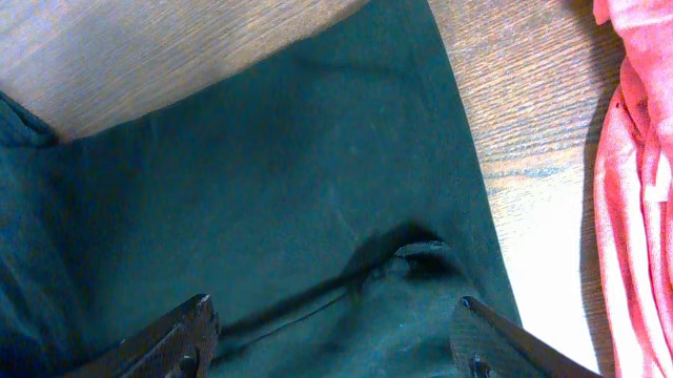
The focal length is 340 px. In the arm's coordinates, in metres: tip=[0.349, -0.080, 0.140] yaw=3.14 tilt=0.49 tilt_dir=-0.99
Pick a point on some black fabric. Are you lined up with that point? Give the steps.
Black fabric: pixel (221, 200)
Where the gripper would land: (395, 234)
Offset right in the picture ≈ -0.136 m
Offset up in the picture ≈ 0.022 m
Picture right, in the arm's axes = (cos(yaw), sin(yaw)) = (cos(3.14), sin(3.14)) = (-1.000, 0.002)
Picture up, in the arm's axes = (-sin(yaw), cos(yaw)) = (-0.002, -1.000)
Move = offset right · picture right + offset up · picture up = -0.136 · (-1.000, 0.002) + 0.022 · (-0.002, -1.000) = (0.136, -0.022) m
Goal = tip + move = (0.349, -0.080) + (0.136, -0.022) = (0.485, -0.102) m
Distance to move = √(0.136² + (-0.022)²) = 0.138 m
Lined up (within 0.02 m)? 0.138 ≥ 0.02, so no
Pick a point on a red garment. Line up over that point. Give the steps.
Red garment: pixel (632, 180)
Where the gripper would land: (395, 234)
Offset right in the picture ≈ 0.130 m
Offset up in the picture ≈ 0.037 m
Picture right, in the arm's axes = (cos(yaw), sin(yaw)) = (cos(3.14), sin(3.14)) = (-1.000, 0.002)
Picture up, in the arm's axes = (-sin(yaw), cos(yaw)) = (-0.002, -1.000)
Move = offset right · picture right + offset up · picture up = 0.130 · (-1.000, 0.002) + 0.037 · (-0.002, -1.000) = (-0.130, -0.037) m
Goal = tip + move = (0.349, -0.080) + (-0.130, -0.037) = (0.219, -0.117) m
Distance to move = √((-0.130)² + (-0.037)²) = 0.135 m
Lined up before moving (within 0.02 m)? 0.135 ≥ 0.02, so no
